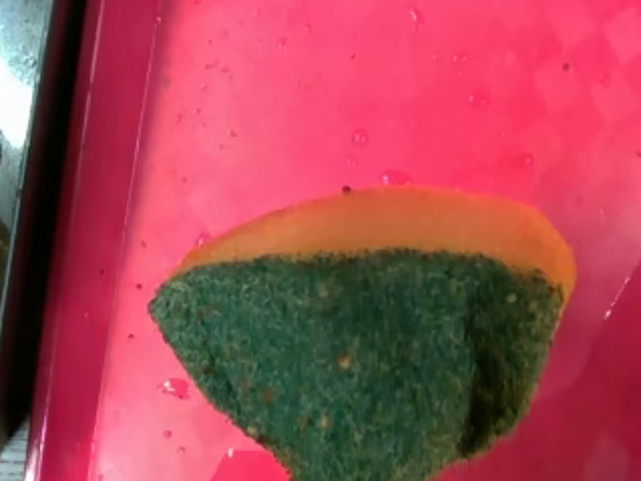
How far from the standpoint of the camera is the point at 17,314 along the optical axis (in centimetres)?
17.1

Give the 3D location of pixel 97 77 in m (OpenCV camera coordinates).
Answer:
(-0.056, -0.041, 0.170)

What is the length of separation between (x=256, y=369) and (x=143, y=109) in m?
0.117

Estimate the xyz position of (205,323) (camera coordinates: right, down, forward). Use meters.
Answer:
(-0.014, 0.010, 0.081)

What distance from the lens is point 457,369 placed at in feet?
0.245

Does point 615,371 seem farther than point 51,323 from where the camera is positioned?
Yes

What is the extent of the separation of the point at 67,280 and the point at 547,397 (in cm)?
14.4

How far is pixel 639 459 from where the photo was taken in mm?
202

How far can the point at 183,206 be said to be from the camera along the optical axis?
0.593 ft

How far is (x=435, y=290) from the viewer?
0.075m

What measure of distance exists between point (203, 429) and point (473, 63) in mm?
129

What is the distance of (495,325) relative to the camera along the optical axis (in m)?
0.076

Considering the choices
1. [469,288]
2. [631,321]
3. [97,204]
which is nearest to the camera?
[469,288]

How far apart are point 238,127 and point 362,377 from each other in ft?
0.387

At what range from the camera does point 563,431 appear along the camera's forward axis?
0.652ft

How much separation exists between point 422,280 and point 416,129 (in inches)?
4.52

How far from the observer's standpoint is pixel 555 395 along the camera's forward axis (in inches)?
7.75

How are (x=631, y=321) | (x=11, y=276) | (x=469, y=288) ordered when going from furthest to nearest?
(x=631, y=321), (x=11, y=276), (x=469, y=288)

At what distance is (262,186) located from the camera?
0.182 metres

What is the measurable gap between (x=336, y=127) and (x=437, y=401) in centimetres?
11.9

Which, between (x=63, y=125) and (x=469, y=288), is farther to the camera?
(x=63, y=125)

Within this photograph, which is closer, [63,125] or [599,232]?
[63,125]

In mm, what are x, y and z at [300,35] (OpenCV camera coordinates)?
(-5, -54, 178)
